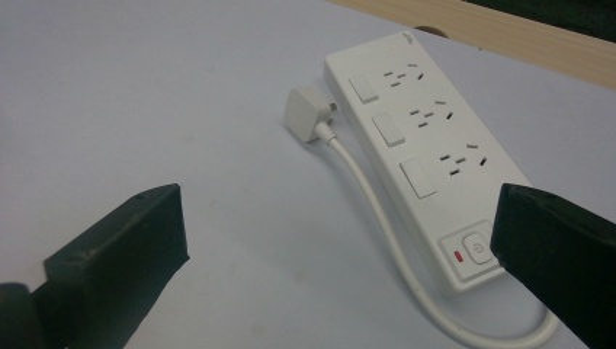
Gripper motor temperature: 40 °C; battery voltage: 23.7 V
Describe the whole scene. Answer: A white power strip lies on a pale surface, with its cable looping around and its plug resting beside it. Two dark gripper fingers reach in from the left and right edges. A light wooden strip and a dark green area are visible at the top right.
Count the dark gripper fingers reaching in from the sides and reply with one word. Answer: Two
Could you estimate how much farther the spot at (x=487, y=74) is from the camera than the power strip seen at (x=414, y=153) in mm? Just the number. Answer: 59
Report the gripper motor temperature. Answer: The gripper motor temperature is 40 °C.
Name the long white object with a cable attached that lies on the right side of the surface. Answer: A power strip
